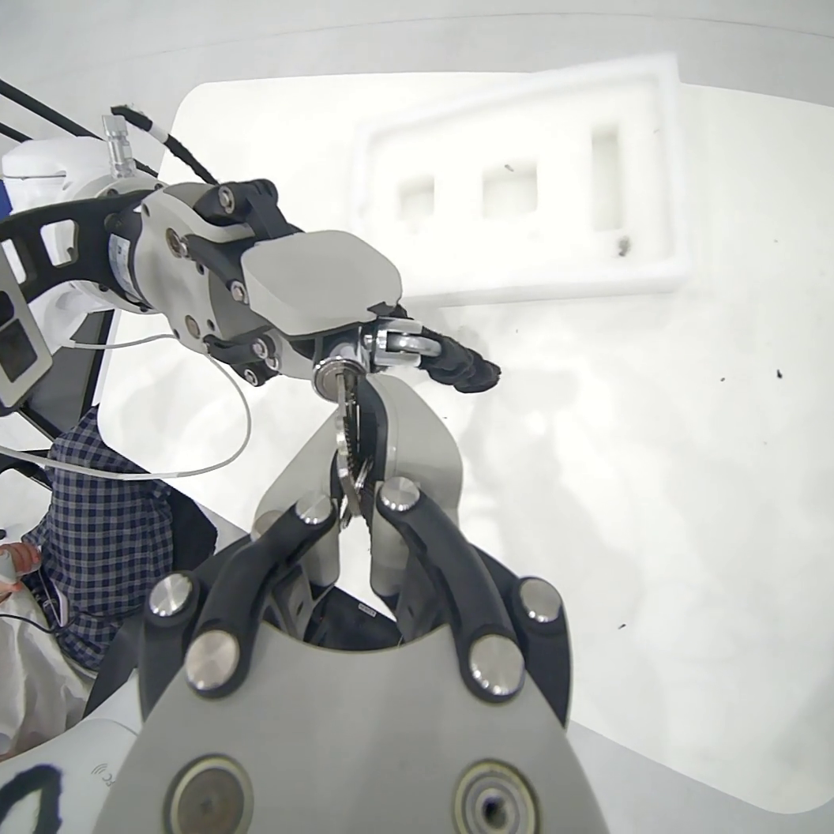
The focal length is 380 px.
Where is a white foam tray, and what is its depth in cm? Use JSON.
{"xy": [524, 181], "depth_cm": 35.1}
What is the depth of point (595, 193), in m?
0.324
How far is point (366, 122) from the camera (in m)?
0.403
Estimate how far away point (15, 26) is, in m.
2.031
